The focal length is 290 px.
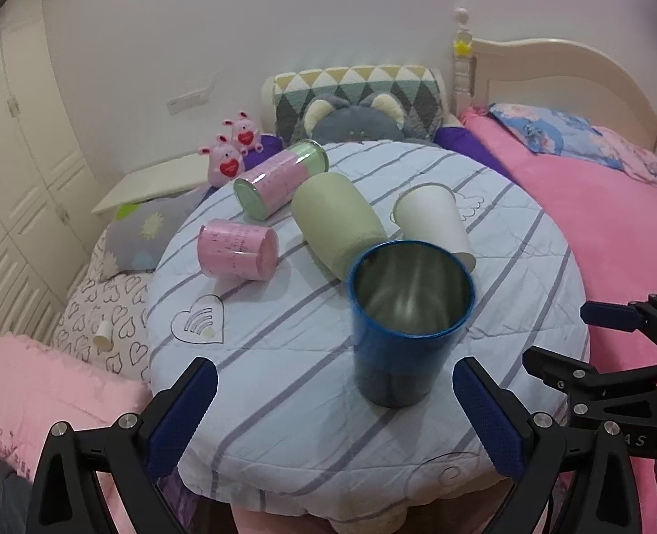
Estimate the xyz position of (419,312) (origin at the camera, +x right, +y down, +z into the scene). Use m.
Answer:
(0.055, 0.028, 0.167)

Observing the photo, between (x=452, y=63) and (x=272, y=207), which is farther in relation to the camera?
(x=452, y=63)

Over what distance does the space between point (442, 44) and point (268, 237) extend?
1.228m

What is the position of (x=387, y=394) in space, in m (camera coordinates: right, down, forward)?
(0.039, 0.084, 0.173)

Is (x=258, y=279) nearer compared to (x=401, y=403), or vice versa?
(x=401, y=403)

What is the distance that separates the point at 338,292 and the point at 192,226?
0.258 metres

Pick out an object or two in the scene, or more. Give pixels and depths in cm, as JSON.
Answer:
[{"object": "striped quilted cushion", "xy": [292, 390], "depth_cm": 21.1}]

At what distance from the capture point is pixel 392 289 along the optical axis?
0.169 m

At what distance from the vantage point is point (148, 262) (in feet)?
3.195

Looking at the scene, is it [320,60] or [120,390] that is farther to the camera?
[320,60]

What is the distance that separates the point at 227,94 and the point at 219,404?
4.496ft

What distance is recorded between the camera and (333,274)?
294mm

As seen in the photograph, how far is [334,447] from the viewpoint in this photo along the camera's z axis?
177 millimetres

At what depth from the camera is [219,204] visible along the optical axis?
42.5 cm

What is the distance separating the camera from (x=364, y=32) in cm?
89.2

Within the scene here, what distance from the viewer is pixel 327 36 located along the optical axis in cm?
91.4

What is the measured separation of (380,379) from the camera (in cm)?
15.9

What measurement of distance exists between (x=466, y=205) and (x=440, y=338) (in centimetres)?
29.7
